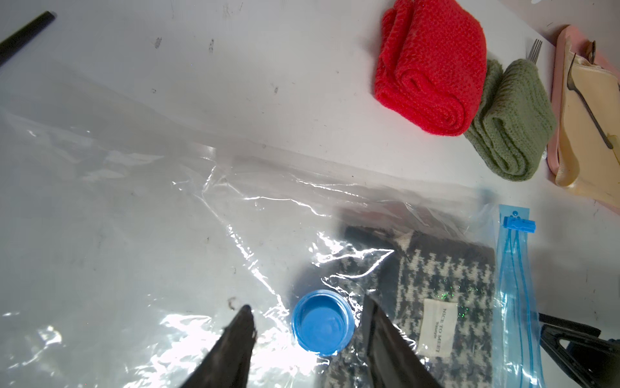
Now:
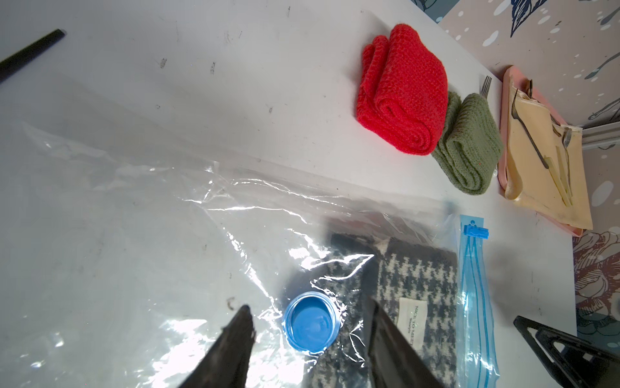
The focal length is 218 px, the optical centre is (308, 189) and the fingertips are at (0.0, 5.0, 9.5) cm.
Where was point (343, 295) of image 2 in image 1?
[358, 295]
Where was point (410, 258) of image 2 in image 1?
[437, 255]
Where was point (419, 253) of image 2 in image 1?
[448, 248]
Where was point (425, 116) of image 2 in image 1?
[458, 88]
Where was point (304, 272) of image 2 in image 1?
[314, 268]
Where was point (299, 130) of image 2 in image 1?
[308, 112]
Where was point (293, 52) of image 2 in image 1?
[301, 23]
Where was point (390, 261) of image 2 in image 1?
[413, 258]
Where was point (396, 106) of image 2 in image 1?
[421, 78]
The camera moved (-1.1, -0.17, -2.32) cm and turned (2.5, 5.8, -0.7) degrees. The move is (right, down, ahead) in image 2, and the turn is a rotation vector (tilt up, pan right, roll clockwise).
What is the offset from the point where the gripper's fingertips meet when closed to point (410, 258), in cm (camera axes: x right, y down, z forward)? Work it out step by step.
In image 1: (437, 255)
Lens distortion: small
Corrected for the turn = (437, 255) rotated by (-2.5, -5.8, 0.7) degrees = (410, 263)
Parallax in y = 263 - 258 = 5 px, too small to triangulate
Estimated depth ~ 23.7 cm
Right of the camera ~ 11.1 cm
Down from the camera ~ 7.0 cm
Offset = (right, down, depth) - fingertips = (11.1, 7.0, 23.7) - (0.0, 5.0, 9.5) = (11.1, 2.0, 14.2) cm
Between the fingers? no
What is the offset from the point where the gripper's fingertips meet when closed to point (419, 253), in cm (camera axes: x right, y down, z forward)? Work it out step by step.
In image 1: (448, 248)
Lens distortion: small
Corrected for the turn = (448, 248) rotated by (-2.5, -5.8, 0.7) degrees = (419, 256)
Parallax in y = 256 - 253 = 3 px, too small to triangulate
Estimated depth ~ 24.3 cm
Right of the camera ~ 12.3 cm
Down from the camera ~ 6.6 cm
Offset = (right, down, depth) - fingertips = (12.3, 6.6, 24.3) - (0.0, 5.0, 9.5) = (12.3, 1.6, 14.8) cm
Between the fingers? no
